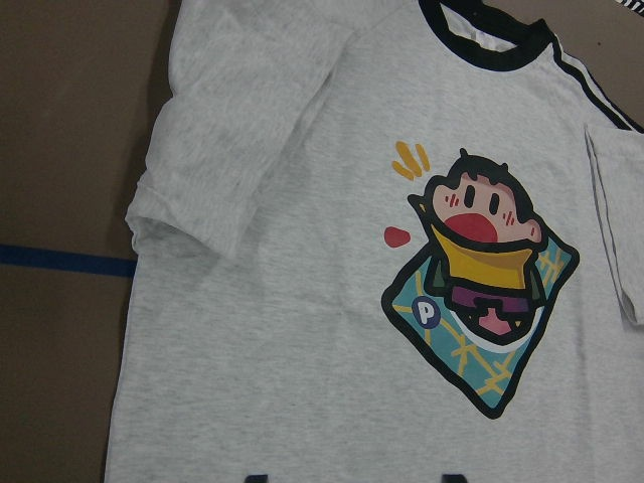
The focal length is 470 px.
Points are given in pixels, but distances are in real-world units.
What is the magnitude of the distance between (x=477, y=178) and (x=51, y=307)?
0.329m

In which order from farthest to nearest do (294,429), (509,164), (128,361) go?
(509,164) > (294,429) > (128,361)

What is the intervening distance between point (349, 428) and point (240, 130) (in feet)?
0.671

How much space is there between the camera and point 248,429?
0.275 metres

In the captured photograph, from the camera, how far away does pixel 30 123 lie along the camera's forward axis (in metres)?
0.257

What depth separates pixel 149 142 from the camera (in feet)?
0.940

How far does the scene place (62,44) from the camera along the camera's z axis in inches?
10.75

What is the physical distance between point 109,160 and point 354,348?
19.4 centimetres

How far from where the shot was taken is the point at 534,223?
0.424m

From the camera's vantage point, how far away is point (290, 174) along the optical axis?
32.3 cm

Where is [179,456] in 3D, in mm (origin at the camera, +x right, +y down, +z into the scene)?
(-78, 116, 255)

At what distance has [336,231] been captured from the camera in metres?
0.328

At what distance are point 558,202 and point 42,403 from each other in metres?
0.438

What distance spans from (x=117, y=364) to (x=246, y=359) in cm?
7.1

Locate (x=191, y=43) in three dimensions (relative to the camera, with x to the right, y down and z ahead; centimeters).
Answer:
(-8.6, -13.2, 30.7)

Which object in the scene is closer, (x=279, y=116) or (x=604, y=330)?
(x=279, y=116)

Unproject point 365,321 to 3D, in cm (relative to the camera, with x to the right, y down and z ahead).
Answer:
(3.0, 5.3, 32.4)

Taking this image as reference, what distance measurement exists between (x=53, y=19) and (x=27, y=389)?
0.209 m

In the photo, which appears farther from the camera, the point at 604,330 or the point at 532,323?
the point at 604,330

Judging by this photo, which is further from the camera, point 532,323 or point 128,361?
point 532,323

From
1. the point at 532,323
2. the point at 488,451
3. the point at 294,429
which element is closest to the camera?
the point at 294,429

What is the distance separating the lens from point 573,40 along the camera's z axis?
20.38 inches

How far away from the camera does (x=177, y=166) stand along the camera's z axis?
262 mm
